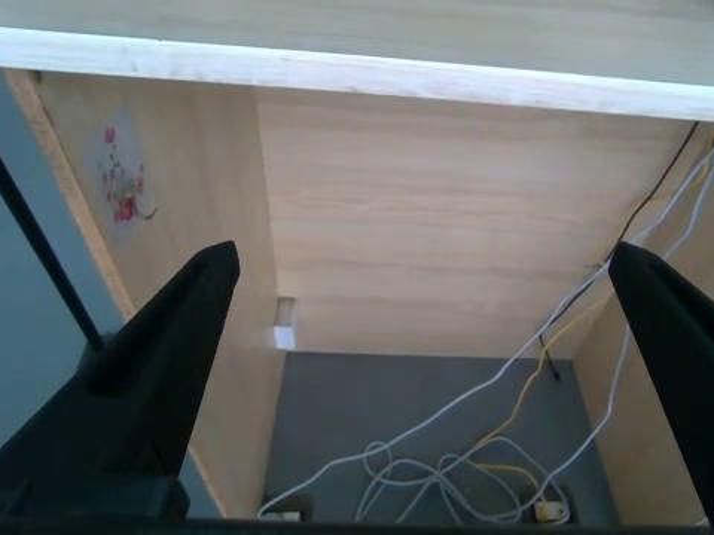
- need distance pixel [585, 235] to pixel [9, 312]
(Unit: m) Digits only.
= 1.354
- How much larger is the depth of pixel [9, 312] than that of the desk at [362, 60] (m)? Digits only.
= 1.031
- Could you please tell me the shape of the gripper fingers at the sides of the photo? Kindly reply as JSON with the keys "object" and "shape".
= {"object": "gripper fingers", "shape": "tapered wedge"}
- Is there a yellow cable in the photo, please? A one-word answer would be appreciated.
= Yes
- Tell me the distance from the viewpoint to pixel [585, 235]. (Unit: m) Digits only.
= 0.932
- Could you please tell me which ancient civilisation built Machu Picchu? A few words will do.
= The Inca civilisation
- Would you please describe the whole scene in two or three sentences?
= The photo looks into an open space enclosed by pale wooden panels, with a grey floor below and a wooden surface across the top. Several cables run down the right side and lie in loose loops on the floor. Two black gripper fingers reach in from the left and right, and a faded picture with red shapes is on the left panel.
